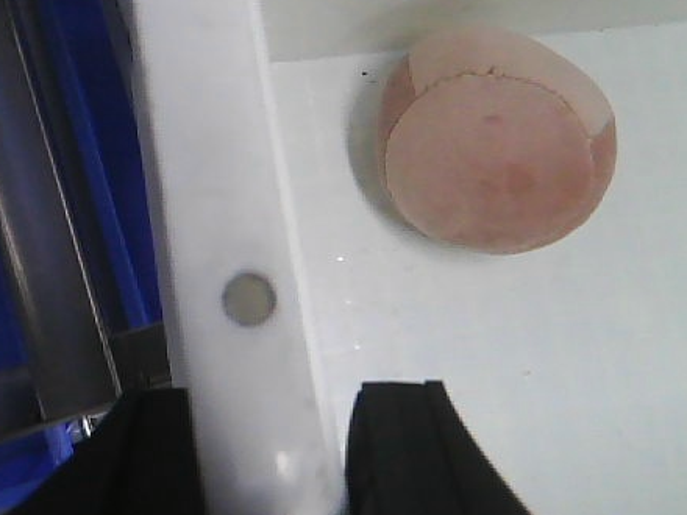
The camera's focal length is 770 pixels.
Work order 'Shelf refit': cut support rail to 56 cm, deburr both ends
which is deeper the spot at pixel x=325, y=64 or the spot at pixel x=175, y=139
Tell me briefly.
=> The spot at pixel x=325, y=64 is farther.
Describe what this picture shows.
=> A rounded pinkish object sits on a white surface inside a pale-walled container, with dark gripper fingers at the bottom and blue and metallic parts on the left.
How far is it from the spot at pixel x=586, y=242 over to the spot at pixel x=325, y=64, in cm? A rough figure will do. Tell me briefly.
=> Roughly 14 centimetres in a straight line.
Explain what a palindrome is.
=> A palindrome is a word or phrase that reads the same forwards and backwards.
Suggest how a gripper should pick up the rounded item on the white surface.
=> Gently, gripping its opposite sides
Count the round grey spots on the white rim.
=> Just one
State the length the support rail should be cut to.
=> The support rail should be cut to 56 cm.
How far from the point at x=494, y=142 is the spot at pixel x=227, y=78, in cm? A rough figure will do. Tell me briefly.
=> 20 centimetres or so.
